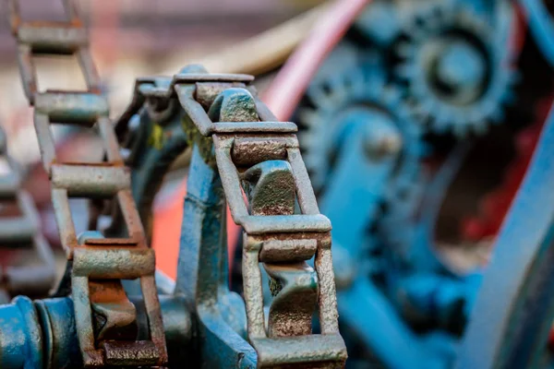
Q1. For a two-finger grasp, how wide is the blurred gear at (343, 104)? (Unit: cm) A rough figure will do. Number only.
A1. 13

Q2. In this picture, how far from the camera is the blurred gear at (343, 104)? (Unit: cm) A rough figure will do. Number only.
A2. 113

